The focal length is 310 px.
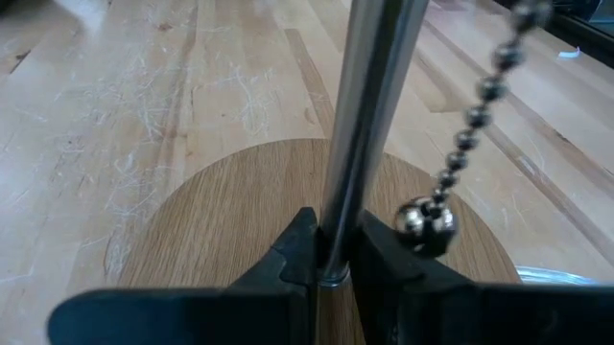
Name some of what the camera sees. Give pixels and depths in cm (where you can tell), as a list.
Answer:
- pole (360, 125): 6.7 cm
- bead chain (471, 125)

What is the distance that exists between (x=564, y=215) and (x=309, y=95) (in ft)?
0.610

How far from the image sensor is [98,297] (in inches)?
1.29

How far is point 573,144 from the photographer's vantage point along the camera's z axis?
0.726 ft

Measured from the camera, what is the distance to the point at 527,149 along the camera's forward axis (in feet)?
0.703

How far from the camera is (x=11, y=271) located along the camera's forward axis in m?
0.135

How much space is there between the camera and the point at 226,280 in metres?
0.113

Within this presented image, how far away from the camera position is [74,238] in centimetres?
14.9

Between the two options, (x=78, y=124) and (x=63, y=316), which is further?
(x=78, y=124)

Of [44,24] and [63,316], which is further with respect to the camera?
[44,24]

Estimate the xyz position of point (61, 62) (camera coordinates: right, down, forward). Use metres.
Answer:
(-0.215, -0.097, 0.265)

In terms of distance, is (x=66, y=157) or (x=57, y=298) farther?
(x=66, y=157)

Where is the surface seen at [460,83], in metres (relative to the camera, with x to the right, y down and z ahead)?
(0.137, -0.081, 0.275)

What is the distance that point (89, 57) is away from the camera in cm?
27.3

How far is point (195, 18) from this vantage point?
349 mm

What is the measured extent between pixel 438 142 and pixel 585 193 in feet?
0.299

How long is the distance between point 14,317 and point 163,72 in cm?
20.2

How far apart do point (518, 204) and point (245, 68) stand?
0.764 feet
